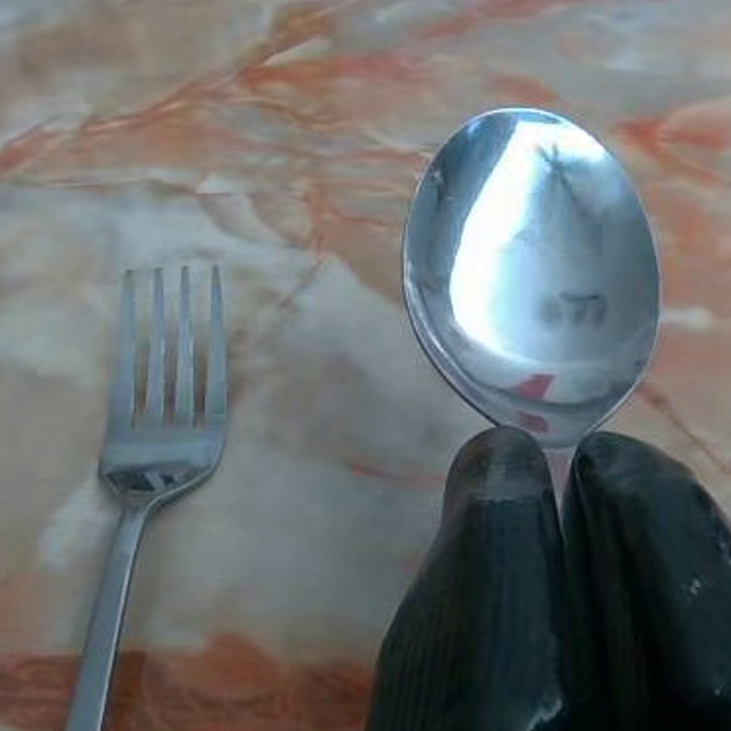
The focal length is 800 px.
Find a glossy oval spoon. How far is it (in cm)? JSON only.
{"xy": [532, 268], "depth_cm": 12.6}
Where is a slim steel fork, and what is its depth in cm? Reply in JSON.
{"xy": [140, 473], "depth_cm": 14.9}
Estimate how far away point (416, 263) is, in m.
0.123
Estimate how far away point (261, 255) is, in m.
0.199
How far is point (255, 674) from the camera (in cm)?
12.6
